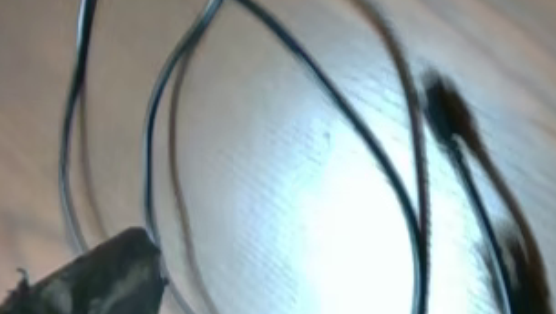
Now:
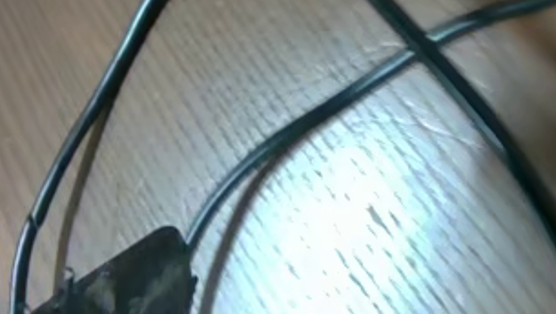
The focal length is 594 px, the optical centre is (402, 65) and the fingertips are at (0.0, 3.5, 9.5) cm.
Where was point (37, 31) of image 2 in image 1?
[28, 61]
